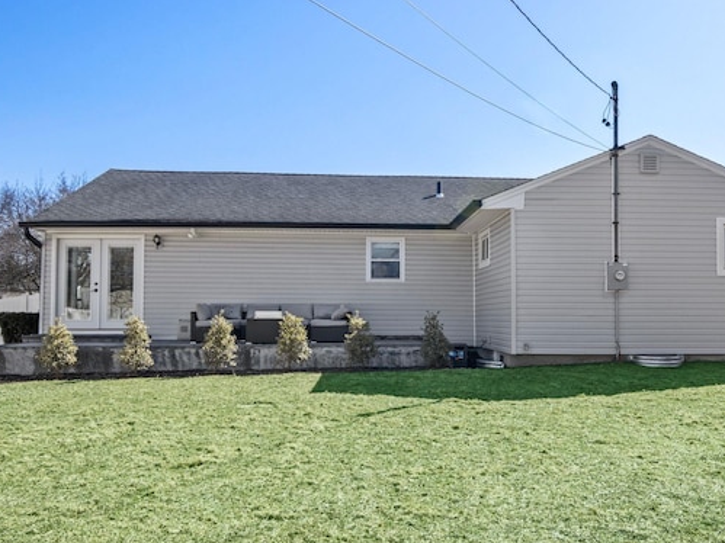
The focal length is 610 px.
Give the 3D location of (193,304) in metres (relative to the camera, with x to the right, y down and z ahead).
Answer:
(-3.47, 0.68, 12.83)

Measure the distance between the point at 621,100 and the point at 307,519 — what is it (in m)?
9.47

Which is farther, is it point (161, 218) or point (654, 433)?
point (161, 218)

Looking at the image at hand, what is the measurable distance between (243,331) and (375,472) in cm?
767

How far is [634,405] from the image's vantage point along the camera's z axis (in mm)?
6569

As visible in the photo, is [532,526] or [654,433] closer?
[532,526]

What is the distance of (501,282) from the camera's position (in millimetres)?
10683

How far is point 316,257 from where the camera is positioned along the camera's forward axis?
1298cm

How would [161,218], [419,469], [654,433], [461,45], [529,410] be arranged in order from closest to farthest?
1. [419,469]
2. [654,433]
3. [529,410]
4. [461,45]
5. [161,218]

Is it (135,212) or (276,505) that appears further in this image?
(135,212)

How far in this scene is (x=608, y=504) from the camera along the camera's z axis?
11.9 ft

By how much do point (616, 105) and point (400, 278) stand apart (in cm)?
537

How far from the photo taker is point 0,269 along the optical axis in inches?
1192

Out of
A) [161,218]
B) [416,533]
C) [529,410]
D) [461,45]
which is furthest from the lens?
[161,218]

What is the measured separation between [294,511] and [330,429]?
2025mm

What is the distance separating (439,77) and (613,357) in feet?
19.6

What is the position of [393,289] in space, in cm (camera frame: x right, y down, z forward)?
(66, 39, 1295)

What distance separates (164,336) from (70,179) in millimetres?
25589

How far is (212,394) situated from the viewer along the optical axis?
7.72 m

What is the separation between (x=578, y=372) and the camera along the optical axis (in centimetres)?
897

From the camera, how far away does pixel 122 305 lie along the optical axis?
12921 mm

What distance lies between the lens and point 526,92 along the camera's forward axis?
1210 centimetres

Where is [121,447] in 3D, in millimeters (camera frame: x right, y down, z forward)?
(-2019, 1485, 5217)
